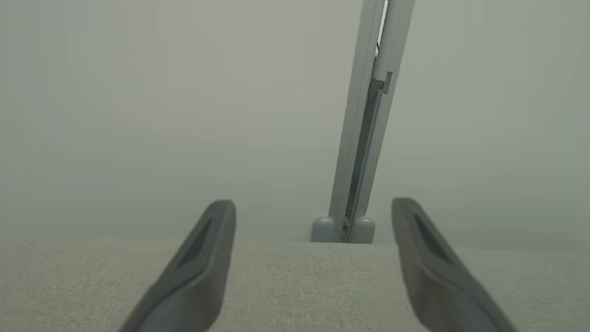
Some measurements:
### Compute the depth of the point at x=15, y=222 in camera coordinates. Answer in inches.
27.0 in.

### Report the point-to-point distance between the point at x=15, y=222 and the metal post seen at x=370, y=78. Answer in inches.
24.9 in.

### So how far away from us is the metal post seen at x=370, y=78 in this picture, in inches?
23.9 in.

### Estimate how far from the lens the point at x=579, y=220 is. Answer in inches.
28.7 in.

### distance from camera to the point at x=234, y=78, in inches?
23.3 in.

